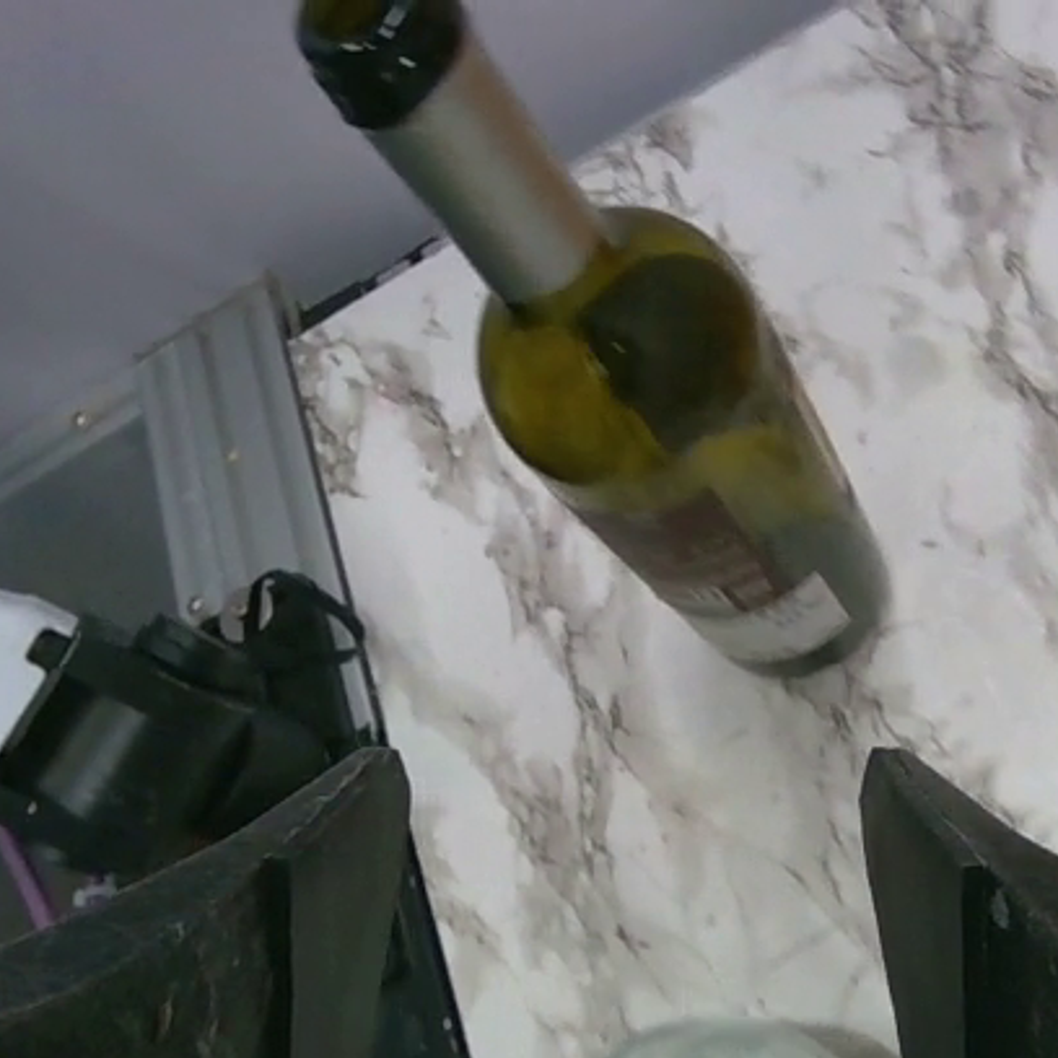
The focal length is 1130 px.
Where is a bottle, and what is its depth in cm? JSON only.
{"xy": [652, 413], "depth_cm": 26.4}
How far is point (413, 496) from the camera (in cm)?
53.1
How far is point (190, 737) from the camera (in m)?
0.379
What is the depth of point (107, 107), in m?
0.510
